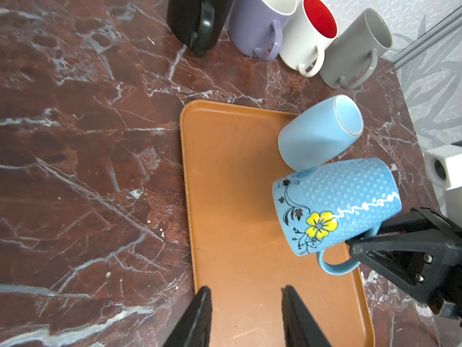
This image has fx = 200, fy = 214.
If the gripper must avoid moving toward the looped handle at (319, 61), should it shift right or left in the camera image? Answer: Left
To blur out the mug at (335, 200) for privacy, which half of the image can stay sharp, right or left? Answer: Left
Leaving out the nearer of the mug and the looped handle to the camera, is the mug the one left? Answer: No
